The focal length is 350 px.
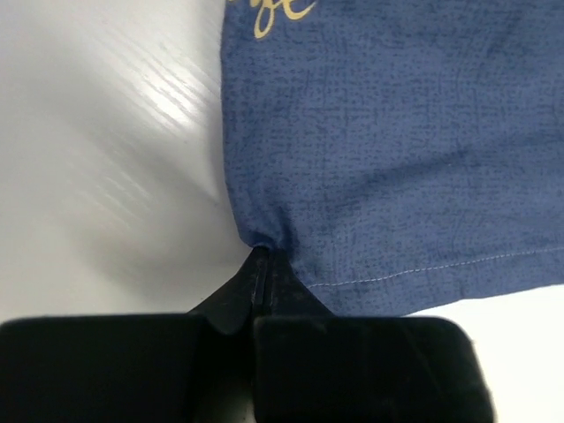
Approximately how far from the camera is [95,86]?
12.7 cm

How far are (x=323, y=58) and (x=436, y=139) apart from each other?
5.9cm

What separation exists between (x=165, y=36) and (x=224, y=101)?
3.3 centimetres

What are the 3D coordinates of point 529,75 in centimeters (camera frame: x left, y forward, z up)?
(-10.4, 14.3, 5.7)

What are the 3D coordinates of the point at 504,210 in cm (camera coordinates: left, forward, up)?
(-10.3, 15.9, 0.0)

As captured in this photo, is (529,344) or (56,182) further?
(529,344)

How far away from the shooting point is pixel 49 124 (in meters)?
0.13

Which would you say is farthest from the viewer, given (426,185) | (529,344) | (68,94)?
(529,344)

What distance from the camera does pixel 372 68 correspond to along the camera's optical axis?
0.13m

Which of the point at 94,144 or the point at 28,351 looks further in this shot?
the point at 94,144

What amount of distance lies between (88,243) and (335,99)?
0.11m

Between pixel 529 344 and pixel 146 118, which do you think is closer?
pixel 146 118

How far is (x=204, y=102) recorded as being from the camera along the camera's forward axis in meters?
0.14

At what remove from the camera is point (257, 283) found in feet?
0.34

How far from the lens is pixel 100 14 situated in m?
0.12

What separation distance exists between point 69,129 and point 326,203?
0.10m

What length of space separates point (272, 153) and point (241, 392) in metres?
0.09

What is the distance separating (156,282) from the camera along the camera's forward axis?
5.69 inches

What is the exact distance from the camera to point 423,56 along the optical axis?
13.6 centimetres

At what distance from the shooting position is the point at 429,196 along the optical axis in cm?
15.0

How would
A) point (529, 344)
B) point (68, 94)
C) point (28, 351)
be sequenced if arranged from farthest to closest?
point (529, 344) → point (68, 94) → point (28, 351)

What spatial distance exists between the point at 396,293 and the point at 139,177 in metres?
0.12

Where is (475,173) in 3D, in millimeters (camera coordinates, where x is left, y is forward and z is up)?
(-85, 151, 17)
